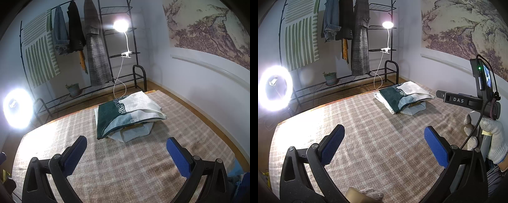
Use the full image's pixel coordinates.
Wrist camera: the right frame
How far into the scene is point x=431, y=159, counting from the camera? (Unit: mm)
Approximately 248 mm.
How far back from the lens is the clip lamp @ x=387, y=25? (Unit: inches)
I'd estimate 28.8 in.
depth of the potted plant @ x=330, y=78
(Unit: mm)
Around 923 mm.
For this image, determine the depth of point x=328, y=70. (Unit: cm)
Roughly 122.1 cm.
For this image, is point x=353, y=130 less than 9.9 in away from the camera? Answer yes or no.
No
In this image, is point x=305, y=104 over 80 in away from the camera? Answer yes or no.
No
